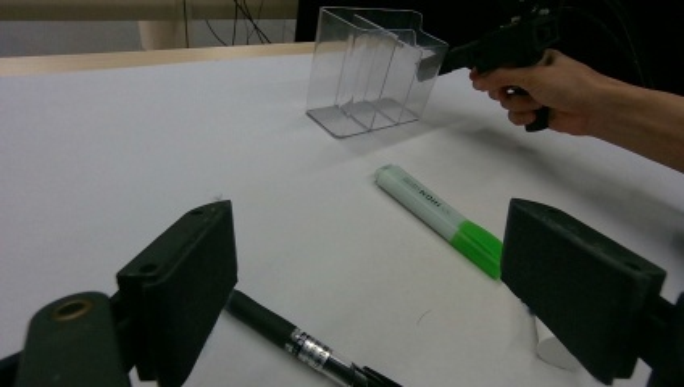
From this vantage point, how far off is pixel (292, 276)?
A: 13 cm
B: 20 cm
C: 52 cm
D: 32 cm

B

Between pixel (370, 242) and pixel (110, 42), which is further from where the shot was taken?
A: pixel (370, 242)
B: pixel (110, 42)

B

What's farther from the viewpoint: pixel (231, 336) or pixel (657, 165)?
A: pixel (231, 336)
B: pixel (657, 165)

B

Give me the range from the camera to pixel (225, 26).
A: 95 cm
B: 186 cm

B

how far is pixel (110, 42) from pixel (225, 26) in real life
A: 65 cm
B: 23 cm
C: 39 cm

A

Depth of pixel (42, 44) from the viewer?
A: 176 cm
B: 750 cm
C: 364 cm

A

